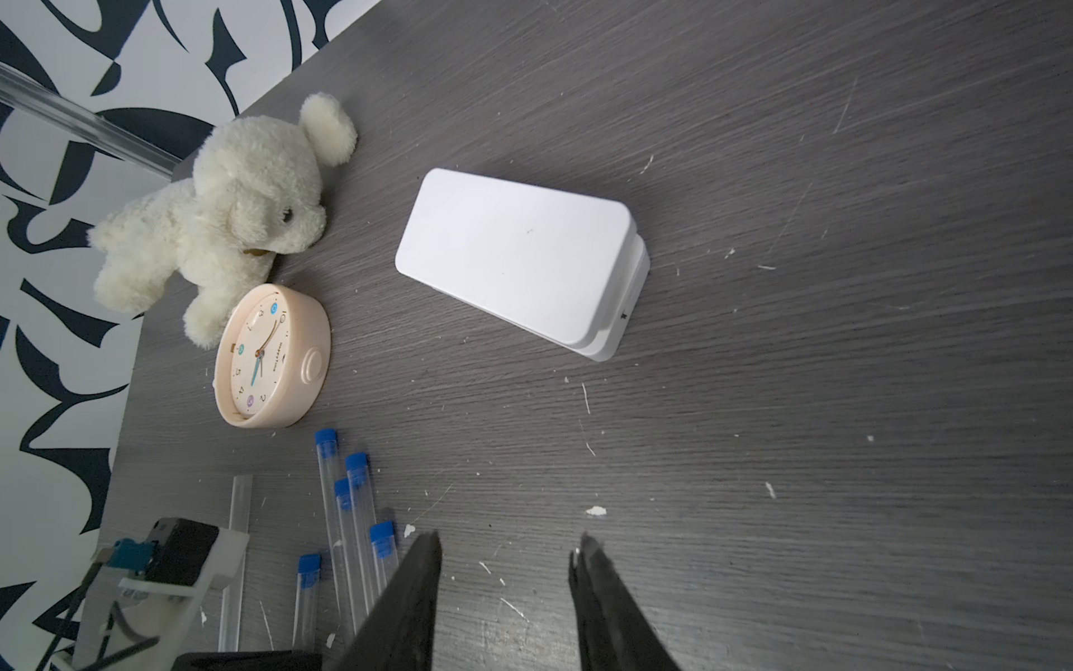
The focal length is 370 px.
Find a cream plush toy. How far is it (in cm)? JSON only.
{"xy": [214, 227], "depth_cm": 30.1}
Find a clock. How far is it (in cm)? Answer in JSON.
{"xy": [273, 350], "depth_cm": 33.3}
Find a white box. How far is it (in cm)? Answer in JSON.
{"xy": [534, 253], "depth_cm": 18.9}
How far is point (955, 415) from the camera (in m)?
0.143
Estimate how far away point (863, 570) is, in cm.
14.8
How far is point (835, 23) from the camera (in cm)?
18.9
